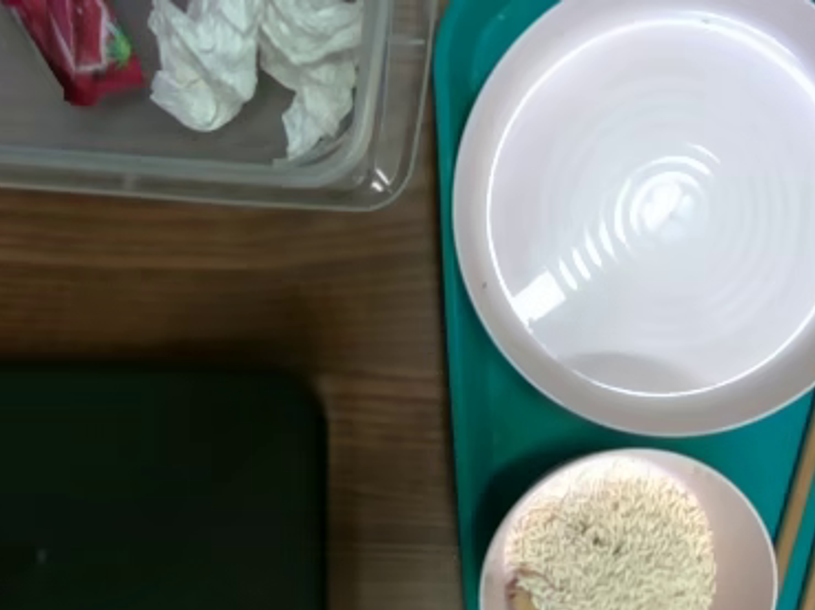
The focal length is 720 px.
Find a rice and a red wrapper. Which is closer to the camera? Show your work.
Rice: at (609, 558), depth ≈ 31.2 cm
Red wrapper: at (84, 64), depth ≈ 25.4 cm
Comparison: 25.4 < 31.2
Closer: red wrapper
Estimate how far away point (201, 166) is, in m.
0.289
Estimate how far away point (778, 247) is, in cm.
30.6
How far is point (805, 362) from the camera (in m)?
0.306
